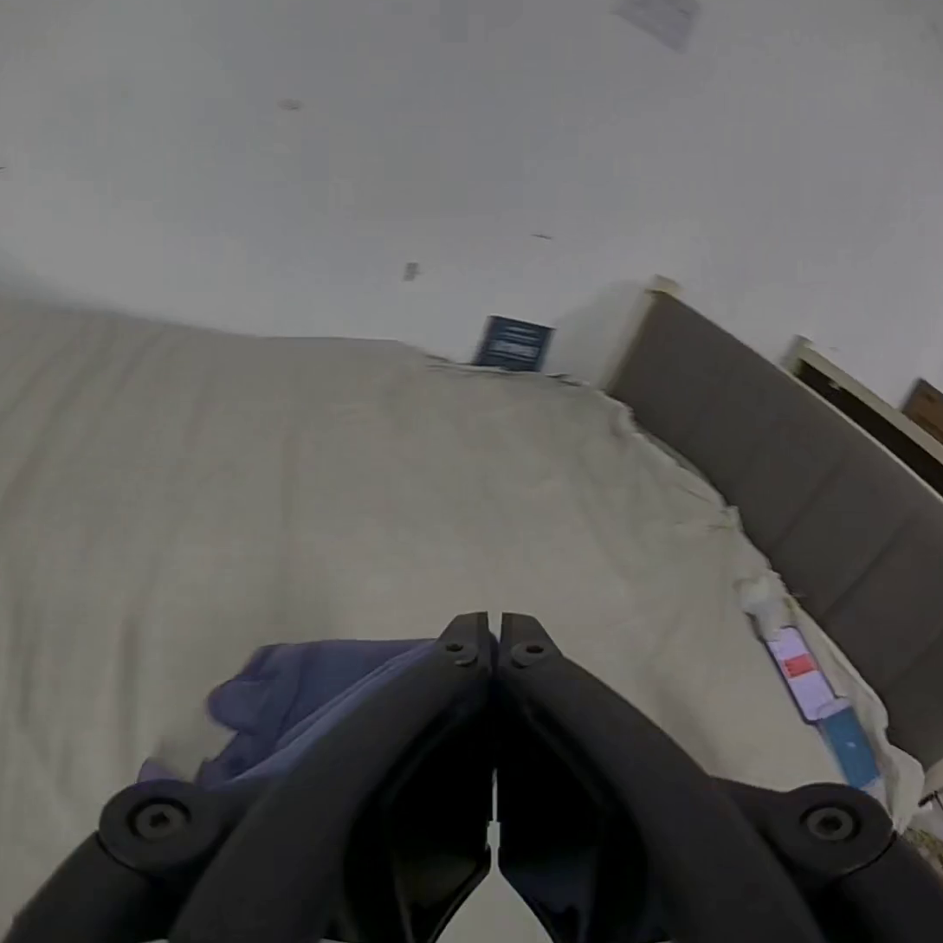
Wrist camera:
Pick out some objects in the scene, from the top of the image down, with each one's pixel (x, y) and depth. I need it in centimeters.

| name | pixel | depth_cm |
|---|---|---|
| blue box | [507, 344] | 120.8 |
| smartphone | [816, 700] | 52.0 |

